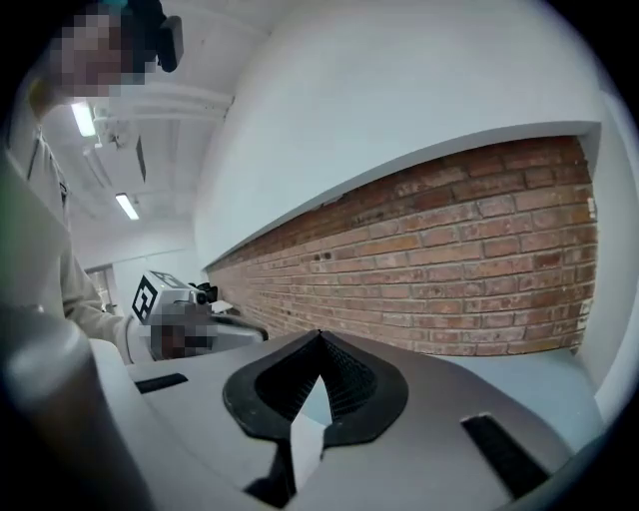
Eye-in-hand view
Q: quick q: the spot at <197, 236> farther from cam than the spot at <425, 185>? Return a boolean.
A: True
Q: Work out how far the spot at <319, 292> is from the camera's viewpoint. (Unit: cm)
A: 78.7 centimeters.
Q: Work out how far the spot at <197, 236> is from the spot at <238, 208>. (Unit: cm)
A: 274.9 centimeters.
Q: Report the depth value at the spot at <238, 208>. (Unit: cm)
A: 98.0 centimeters.
